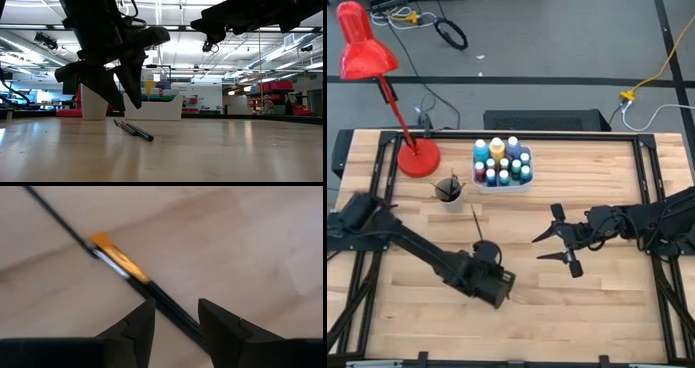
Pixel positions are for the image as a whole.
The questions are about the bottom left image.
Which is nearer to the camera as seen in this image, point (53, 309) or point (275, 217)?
point (53, 309)

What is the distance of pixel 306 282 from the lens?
0.560ft

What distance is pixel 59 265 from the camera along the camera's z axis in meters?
0.125

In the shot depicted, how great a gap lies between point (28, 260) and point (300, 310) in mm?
249

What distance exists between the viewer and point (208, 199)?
0.158 metres

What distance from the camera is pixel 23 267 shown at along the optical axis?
0.394ft

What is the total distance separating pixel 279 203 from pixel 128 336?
0.208 meters

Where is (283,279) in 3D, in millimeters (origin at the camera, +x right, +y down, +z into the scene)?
(122, 1, 165)

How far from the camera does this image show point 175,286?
0.142 meters

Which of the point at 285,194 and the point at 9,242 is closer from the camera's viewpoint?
the point at 9,242

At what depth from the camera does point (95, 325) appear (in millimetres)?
125

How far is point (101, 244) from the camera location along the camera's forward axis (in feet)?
0.436

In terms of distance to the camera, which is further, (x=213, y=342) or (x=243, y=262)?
(x=243, y=262)

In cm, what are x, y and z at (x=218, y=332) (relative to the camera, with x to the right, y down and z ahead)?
(2.6, 2.5, 7.6)

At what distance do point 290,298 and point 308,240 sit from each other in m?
0.071

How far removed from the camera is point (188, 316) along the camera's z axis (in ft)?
0.459

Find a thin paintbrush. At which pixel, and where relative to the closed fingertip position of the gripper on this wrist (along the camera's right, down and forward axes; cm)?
(121, 264), offset (-4.4, -3.0, 2.3)

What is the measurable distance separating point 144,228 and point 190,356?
4.59 inches
